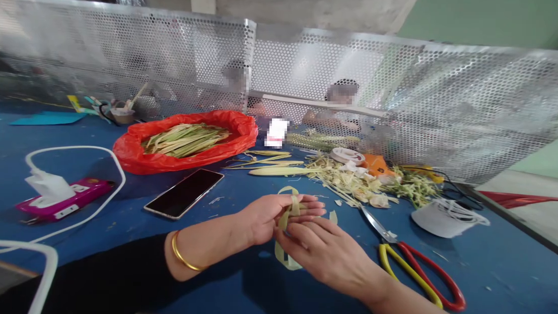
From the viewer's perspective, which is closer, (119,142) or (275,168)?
(119,142)

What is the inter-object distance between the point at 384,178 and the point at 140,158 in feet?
2.07

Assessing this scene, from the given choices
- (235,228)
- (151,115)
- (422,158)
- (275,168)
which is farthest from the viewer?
(151,115)

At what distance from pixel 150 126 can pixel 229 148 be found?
232mm

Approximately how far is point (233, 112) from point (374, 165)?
51.6 centimetres

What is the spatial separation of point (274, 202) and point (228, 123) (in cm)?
42.8

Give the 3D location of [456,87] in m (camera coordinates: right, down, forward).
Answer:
(0.492, -0.260, 0.469)

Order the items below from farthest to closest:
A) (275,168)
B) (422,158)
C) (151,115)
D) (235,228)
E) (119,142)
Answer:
(151,115)
(422,158)
(275,168)
(119,142)
(235,228)

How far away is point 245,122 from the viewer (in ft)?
1.60

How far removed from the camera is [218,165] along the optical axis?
0.46m

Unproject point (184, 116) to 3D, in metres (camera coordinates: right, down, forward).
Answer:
(-0.324, -0.184, 0.501)

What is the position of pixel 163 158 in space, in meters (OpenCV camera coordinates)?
(-0.235, 0.004, 0.297)

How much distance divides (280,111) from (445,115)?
958 mm

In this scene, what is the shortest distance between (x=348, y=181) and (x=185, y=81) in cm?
157.4

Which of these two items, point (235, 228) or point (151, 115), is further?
point (151, 115)

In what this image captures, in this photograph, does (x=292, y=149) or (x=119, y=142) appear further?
(x=292, y=149)

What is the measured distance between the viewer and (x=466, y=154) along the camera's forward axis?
0.59m

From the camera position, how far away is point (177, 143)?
41.5cm

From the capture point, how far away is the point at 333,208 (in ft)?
1.28

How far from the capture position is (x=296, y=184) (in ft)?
1.49

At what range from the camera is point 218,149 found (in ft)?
1.34

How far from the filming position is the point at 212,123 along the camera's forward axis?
0.56 m

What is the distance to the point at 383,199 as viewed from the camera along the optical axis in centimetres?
43.3
